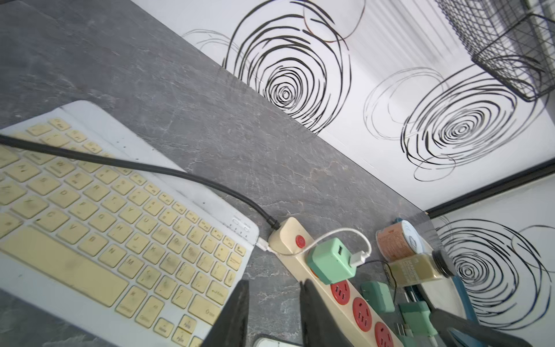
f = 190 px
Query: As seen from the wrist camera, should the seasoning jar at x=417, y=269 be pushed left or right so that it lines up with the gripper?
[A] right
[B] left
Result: B
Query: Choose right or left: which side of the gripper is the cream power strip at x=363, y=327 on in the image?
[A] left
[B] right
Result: B
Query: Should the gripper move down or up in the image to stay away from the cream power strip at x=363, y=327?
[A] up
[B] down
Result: A
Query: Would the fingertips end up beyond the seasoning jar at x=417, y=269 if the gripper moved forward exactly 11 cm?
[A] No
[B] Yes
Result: A
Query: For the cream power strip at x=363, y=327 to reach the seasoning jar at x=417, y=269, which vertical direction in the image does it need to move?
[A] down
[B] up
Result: B
